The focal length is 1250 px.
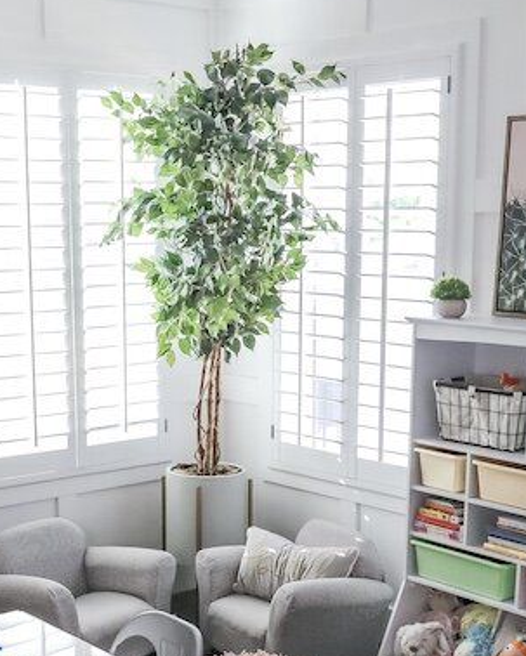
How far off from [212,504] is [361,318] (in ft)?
3.77

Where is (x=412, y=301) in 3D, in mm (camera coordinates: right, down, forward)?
(648, -111, 5501)

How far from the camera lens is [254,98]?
5.66m

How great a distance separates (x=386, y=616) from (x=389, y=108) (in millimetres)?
2206

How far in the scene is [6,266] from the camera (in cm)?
572

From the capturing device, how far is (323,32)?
5.92 metres

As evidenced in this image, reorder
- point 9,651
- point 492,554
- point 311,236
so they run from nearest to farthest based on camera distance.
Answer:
point 9,651 < point 492,554 < point 311,236

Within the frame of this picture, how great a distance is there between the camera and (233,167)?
5.67 metres

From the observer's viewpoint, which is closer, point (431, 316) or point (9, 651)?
point (9, 651)

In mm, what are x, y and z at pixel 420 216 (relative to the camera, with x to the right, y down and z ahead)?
(675, -471, 5468)

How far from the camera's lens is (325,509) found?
19.7 ft

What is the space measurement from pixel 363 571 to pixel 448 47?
2.23 metres

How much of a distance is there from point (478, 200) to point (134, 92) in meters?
1.79

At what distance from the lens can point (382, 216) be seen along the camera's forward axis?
5.62 metres

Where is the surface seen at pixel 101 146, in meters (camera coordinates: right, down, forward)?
(-0.76, -0.84, 6.00)

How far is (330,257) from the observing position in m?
5.90

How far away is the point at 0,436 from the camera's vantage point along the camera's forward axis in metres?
5.77

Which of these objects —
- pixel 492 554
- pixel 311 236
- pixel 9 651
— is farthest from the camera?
pixel 311 236

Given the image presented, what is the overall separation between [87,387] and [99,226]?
0.77m

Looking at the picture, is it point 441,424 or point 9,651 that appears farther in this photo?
point 441,424

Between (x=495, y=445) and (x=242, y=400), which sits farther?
(x=242, y=400)

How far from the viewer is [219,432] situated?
21.4 ft

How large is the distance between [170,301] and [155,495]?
1.23 metres
